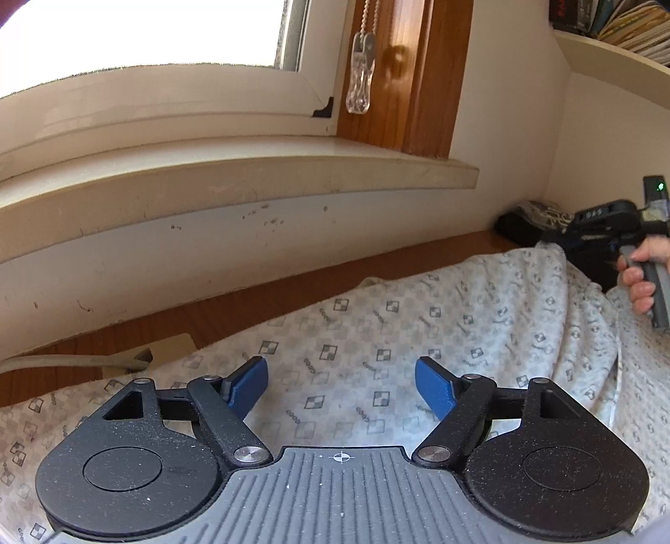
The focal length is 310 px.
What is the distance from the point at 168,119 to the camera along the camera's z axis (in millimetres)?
220

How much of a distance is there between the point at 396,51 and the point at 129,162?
264mm

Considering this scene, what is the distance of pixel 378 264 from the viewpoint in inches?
12.83

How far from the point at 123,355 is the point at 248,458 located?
156 millimetres

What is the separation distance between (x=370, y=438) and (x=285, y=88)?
1.039 feet

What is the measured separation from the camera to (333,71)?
0.295m

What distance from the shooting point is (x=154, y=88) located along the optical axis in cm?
19.5

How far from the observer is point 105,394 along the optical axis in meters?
0.126

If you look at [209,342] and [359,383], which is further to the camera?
[209,342]

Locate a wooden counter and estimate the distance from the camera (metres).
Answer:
(235, 310), 0.228 metres

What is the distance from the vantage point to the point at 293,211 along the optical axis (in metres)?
0.247

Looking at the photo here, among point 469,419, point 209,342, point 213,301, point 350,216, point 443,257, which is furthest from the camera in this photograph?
point 443,257

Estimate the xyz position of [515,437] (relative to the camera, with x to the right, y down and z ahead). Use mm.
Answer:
(41, 36, 60)

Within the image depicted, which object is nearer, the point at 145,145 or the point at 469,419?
the point at 469,419

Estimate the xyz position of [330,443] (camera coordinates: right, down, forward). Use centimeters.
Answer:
(-0.5, 7.2, 13.2)

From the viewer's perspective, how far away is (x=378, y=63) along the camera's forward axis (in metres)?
0.267

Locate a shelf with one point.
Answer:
(615,54)

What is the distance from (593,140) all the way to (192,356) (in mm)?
903

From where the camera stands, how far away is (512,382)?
182mm
